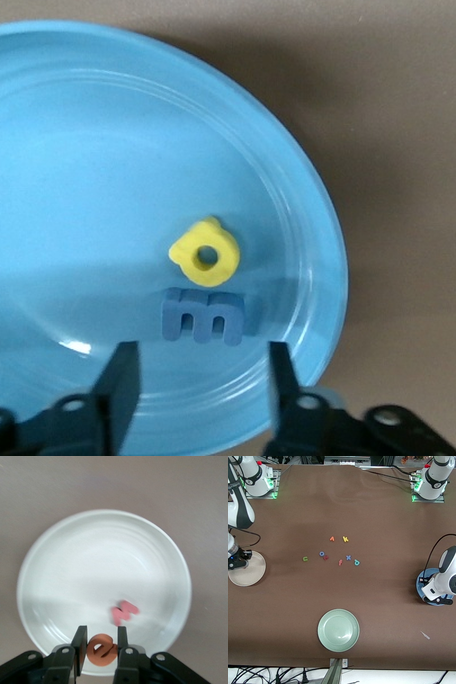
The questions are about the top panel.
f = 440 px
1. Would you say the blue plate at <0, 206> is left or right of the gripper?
Left
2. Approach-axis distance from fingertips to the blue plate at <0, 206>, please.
~19 millimeters
